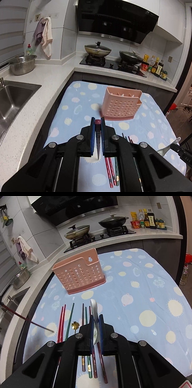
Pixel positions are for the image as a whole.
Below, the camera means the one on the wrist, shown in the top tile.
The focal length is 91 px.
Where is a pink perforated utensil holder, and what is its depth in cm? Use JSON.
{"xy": [121, 106], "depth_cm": 37.9}
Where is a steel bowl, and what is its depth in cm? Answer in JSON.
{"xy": [23, 64], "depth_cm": 47.7}
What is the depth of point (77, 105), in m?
0.46
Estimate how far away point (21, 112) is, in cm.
26.9
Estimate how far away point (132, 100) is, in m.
0.37
